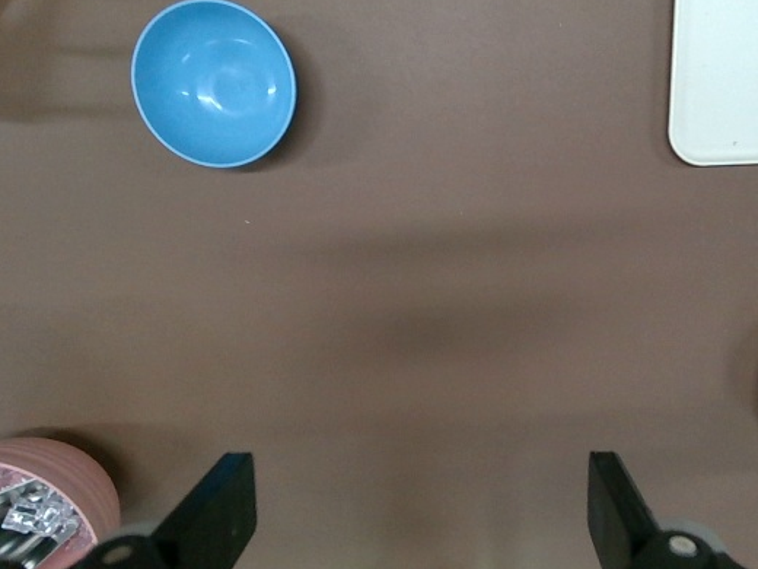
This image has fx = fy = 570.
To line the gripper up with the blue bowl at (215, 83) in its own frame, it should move 209 mm to the left and 180 mm up.
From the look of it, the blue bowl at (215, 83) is 501 mm from the camera.
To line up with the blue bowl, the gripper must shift left.
